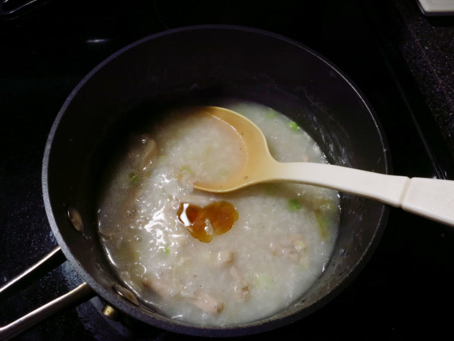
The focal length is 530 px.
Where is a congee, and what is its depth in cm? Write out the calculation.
Location: (213, 227)
Endpoints: (101, 193), (332, 248)
Span in the image = √((332 - 101)² + (248 - 193)²) = 237 px
Actual span ≈ 15.5 cm
Depth = focal length · actual span / span in the image = 530 · 15.5 / 237 = 34.7 cm
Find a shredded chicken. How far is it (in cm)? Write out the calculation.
Location: (178, 289)
Endpoints: (142, 279), (222, 308)
Span in the image = √((222 - 142)² + (308 - 279)²) = 85 px
Actual span ≈ 5.1 cm
Depth = focal length · actual span / span in the image = 530 · 5.1 / 85 = 31.8 cm
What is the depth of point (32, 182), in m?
0.366
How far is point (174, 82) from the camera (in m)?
0.380
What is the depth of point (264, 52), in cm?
35.8
